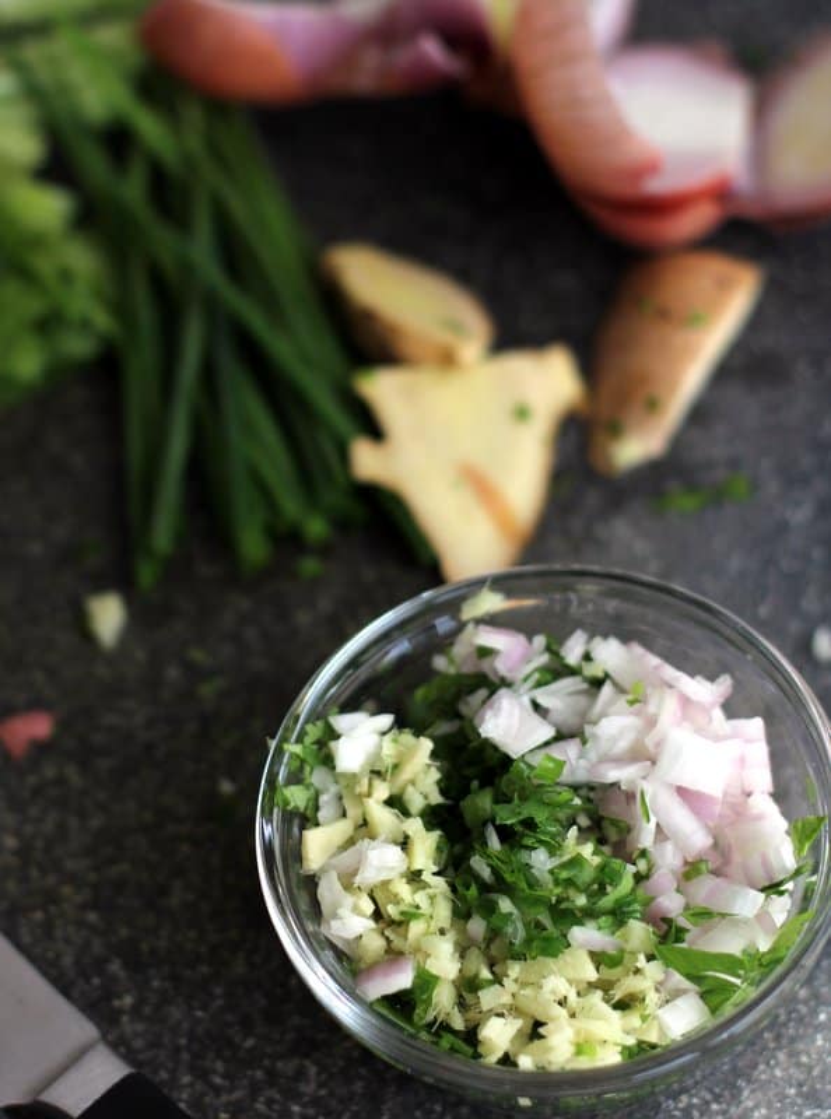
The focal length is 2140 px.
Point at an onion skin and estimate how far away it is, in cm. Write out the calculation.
Location: (658, 221)
Endpoints: (592, 220), (721, 221)
Size in pixels = sqrt((721 - 592)^2 + (221 - 220)^2) = 129 px
Physical size ≈ 2.8 cm
Depth = focal length * physical size / size in pixels = 2140 * 2.8 / 129 = 46.4 cm
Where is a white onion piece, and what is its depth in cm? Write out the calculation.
Location: (723, 895)
Endpoints: (682, 886), (761, 905)
Size in pixels = sqrt((761 - 682)^2 + (905 - 886)^2) = 81 px
Physical size ≈ 1.3 cm
Depth = focal length * physical size / size in pixels = 2140 * 1.3 / 81 = 34.3 cm
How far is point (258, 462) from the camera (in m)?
0.44
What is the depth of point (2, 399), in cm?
46.5
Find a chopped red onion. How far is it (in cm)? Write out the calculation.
Location: (693, 763)
Endpoints: (662, 747), (726, 779)
Size in pixels = sqrt((726 - 662)^2 + (779 - 747)^2) = 72 px
Physical size ≈ 1.2 cm
Depth = focal length * physical size / size in pixels = 2140 * 1.2 / 72 = 35.7 cm
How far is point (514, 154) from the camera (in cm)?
49.5
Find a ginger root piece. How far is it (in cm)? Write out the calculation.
Location: (470, 449)
Endpoints: (423, 530), (529, 351)
Size in pixels = sqrt((529 - 423)^2 + (530 - 351)^2) = 208 px
Physical size ≈ 4.3 cm
Depth = focal length * physical size / size in pixels = 2140 * 4.3 / 208 = 44.2 cm
